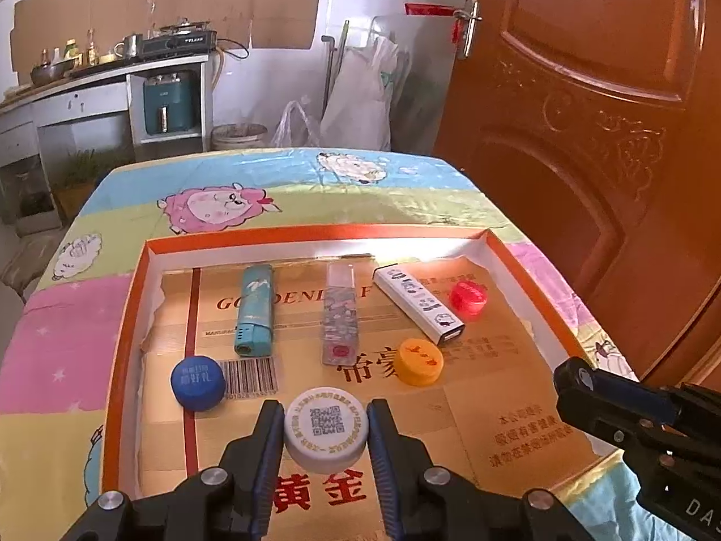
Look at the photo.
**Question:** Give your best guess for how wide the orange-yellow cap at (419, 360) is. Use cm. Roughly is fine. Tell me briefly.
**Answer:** Measured across, the orange-yellow cap at (419, 360) comes to 3 centimeters.

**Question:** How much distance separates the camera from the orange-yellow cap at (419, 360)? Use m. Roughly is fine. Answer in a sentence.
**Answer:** Seen from the camera, the orange-yellow cap at (419, 360) lies at a depth of 0.20 meters.

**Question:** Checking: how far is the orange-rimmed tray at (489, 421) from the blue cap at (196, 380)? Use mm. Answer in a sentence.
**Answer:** The vector from the orange-rimmed tray at (489, 421) to the blue cap at (196, 380) has a length of 173 millimeters.

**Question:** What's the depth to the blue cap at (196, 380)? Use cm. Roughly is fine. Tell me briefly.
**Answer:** The blue cap at (196, 380) sits 17 centimeters from the camera.

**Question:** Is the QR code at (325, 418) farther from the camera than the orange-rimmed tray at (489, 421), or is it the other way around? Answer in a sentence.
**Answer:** Measured from the camera, the farther of the QR code at (325, 418) and the orange-rimmed tray at (489, 421) is the orange-rimmed tray.

